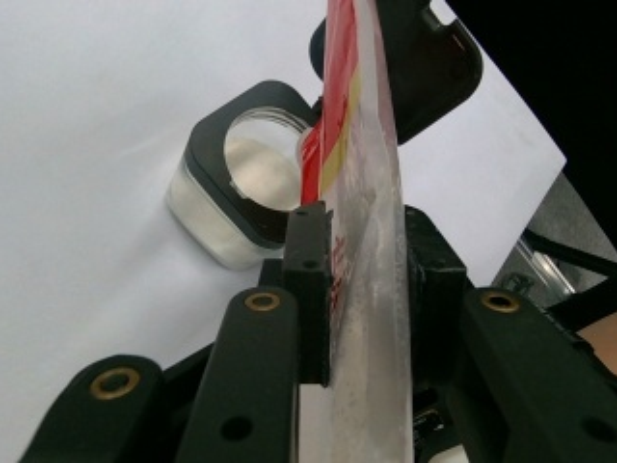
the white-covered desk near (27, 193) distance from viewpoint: 23.1 centimetres
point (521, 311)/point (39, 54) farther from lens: Point (39, 54)
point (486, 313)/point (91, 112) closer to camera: Point (486, 313)
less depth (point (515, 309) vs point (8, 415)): Point (515, 309)
